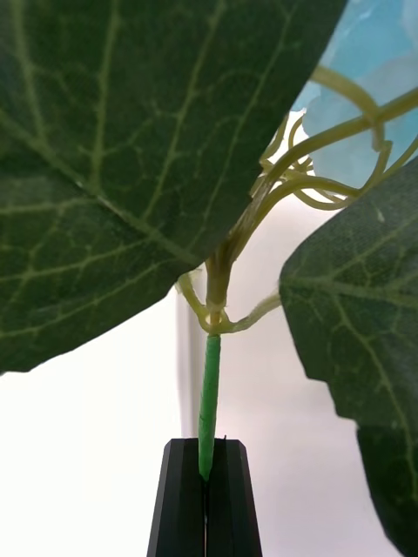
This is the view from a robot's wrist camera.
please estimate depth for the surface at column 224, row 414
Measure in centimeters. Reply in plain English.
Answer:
24.3 centimetres from the camera.
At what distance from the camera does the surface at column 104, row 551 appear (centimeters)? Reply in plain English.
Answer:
Roughly 23.8 centimetres from the viewpoint.
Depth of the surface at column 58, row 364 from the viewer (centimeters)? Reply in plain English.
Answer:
Maybe 23.8 centimetres.
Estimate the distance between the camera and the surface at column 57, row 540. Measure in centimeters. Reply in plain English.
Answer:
It's about 23.9 centimetres away.
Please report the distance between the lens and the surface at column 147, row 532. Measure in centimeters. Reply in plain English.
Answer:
Looks like 23.7 centimetres.
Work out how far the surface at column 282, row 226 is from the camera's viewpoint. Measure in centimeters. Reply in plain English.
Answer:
23.7 centimetres, roughly.
